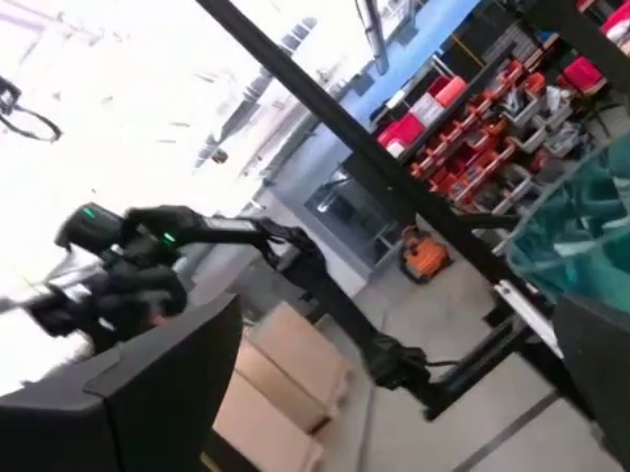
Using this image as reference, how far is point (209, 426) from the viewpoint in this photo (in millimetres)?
91

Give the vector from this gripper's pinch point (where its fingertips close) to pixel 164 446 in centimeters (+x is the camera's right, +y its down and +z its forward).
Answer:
(-4.7, 1.7, -3.2)

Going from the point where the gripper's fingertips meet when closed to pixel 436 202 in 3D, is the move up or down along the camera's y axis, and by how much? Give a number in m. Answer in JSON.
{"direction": "up", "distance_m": 0.073}

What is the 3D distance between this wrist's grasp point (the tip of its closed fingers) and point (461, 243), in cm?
60.4

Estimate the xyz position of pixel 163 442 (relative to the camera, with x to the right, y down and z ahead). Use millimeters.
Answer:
(-26, 35, 75)

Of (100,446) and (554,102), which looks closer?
(100,446)

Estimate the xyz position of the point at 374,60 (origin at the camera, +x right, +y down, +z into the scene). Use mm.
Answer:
(609, -1767, 4245)

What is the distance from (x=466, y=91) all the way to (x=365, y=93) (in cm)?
217.8

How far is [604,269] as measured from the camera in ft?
0.48

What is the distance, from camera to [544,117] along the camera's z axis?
2.23 meters

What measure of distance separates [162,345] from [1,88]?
2.96 m

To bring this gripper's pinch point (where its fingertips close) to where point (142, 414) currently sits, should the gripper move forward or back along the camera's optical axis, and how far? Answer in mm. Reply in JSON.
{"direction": "back", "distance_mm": 39}

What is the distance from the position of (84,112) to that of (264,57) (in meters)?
2.97

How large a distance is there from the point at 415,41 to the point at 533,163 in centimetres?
246.0

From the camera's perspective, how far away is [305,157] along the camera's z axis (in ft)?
15.91

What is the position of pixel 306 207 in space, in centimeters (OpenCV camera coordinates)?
(-8.4, -32.2, 491.4)

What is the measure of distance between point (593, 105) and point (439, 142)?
0.90 meters

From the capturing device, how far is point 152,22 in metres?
3.23

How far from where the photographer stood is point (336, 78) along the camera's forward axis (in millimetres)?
4344

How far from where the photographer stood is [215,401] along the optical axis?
9.3cm

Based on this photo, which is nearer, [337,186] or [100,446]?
[100,446]

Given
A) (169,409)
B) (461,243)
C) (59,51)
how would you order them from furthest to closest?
1. (59,51)
2. (461,243)
3. (169,409)

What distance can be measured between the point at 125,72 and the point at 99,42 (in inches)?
15.10

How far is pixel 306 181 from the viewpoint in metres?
4.88

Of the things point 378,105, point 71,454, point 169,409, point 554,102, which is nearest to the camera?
point 71,454

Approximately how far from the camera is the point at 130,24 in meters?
3.06

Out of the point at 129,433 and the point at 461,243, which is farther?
the point at 461,243
